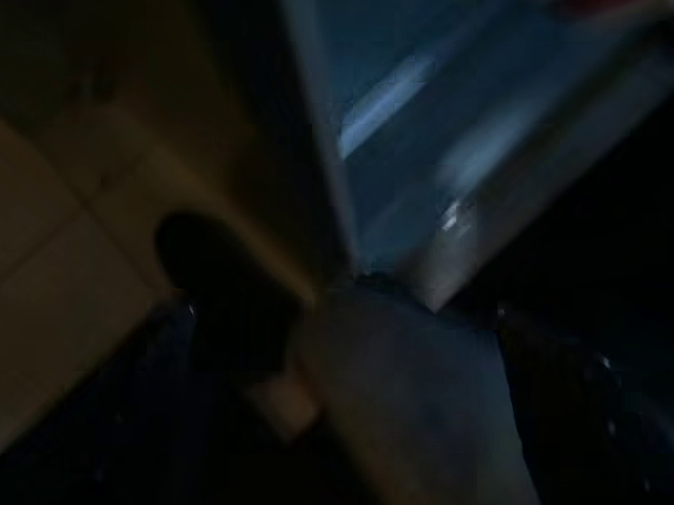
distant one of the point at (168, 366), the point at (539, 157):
point at (539, 157)
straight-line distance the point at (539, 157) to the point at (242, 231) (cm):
34.4
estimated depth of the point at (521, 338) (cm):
9.5
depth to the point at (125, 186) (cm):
61.6
